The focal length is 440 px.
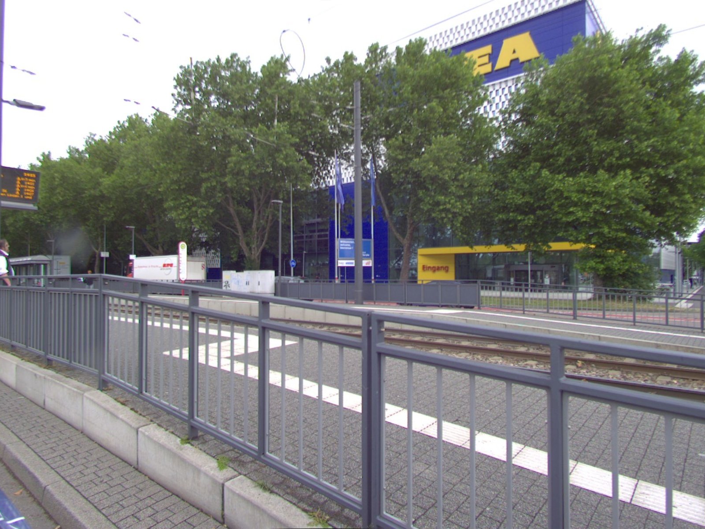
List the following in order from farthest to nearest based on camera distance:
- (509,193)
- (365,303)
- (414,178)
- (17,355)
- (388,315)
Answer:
(414,178) → (509,193) → (365,303) → (388,315) → (17,355)

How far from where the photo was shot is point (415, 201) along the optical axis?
34620mm

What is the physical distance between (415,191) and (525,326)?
25991mm

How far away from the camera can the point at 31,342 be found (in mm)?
4822

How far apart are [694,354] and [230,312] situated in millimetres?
14864

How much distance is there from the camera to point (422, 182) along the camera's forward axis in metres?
33.4

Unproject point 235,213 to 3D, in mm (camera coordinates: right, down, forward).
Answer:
(-11472, -4799, 42318)

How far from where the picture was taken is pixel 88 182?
44818mm

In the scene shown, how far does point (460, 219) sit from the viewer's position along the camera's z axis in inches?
1189

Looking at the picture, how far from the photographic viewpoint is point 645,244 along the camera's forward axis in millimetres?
28369

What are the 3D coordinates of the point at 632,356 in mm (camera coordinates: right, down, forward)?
(5254, 1679, 8570)

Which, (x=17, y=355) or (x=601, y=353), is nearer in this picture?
(x=17, y=355)

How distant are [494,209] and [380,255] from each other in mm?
28313

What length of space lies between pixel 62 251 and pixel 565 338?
273 feet

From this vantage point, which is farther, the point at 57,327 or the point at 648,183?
the point at 648,183

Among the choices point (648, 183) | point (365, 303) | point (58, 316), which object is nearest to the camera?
point (58, 316)

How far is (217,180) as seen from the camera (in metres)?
35.0

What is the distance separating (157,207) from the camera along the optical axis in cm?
4785

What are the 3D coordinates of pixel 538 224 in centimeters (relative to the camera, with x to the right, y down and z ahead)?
(1332, -281, 3240)

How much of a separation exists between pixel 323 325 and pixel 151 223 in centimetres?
4637

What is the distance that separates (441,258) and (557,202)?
2941 cm

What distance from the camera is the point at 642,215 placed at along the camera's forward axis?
2485 centimetres
